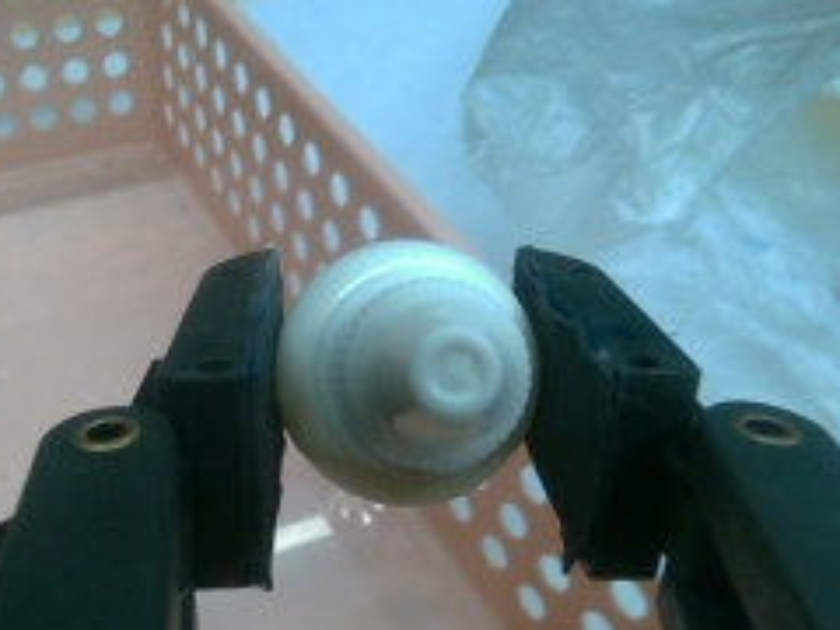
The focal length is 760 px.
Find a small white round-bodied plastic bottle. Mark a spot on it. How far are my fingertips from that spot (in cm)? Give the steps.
Where the fingertips would meet: pixel (391, 331), depth ≈ 10.8 cm
Small white round-bodied plastic bottle: pixel (404, 379), depth ≈ 9.0 cm
Forward = object depth − fingertip depth = 9.0 − 10.8 = -1.8 cm
Right of the fingertips ≈ 0.1 cm
Down from the fingertips ≈ 0.6 cm
Straight-line distance = √(forward² + right² + down²) = √((-1.8)² + 0.1² + 0.6²) = 1.9 cm
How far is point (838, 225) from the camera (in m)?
0.334
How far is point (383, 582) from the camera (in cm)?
20.4
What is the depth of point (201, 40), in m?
0.249
